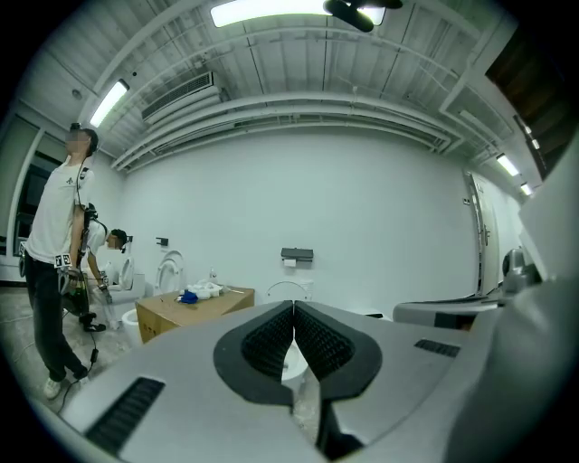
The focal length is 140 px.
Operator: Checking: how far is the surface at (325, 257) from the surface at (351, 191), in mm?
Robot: Around 730mm, point to point.
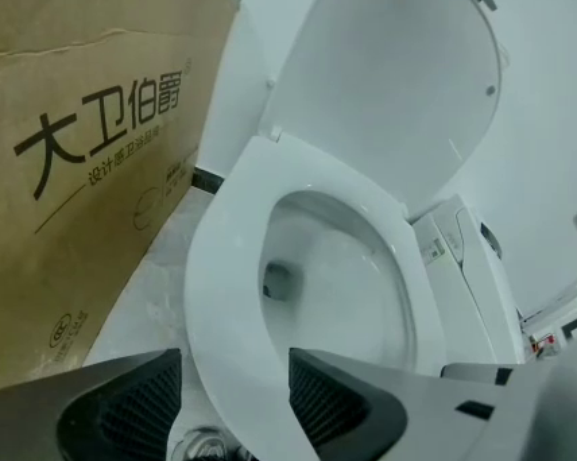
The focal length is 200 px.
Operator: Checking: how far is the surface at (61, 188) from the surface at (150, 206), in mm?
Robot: Around 301mm, point to point.
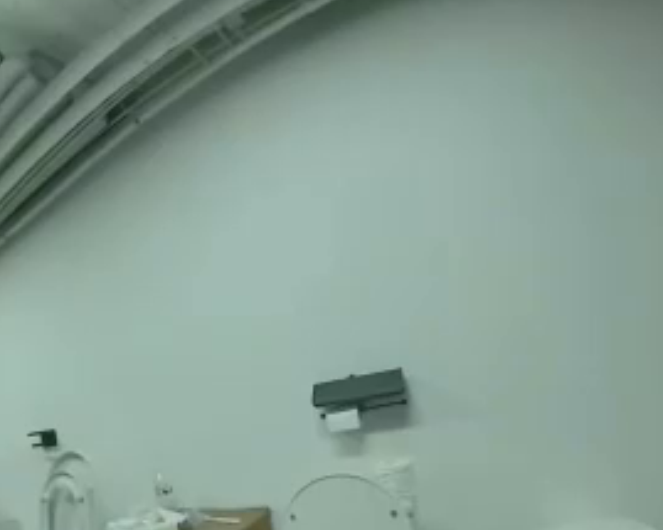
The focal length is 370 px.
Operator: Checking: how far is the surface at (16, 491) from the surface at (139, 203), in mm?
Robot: Around 2077mm, point to point.
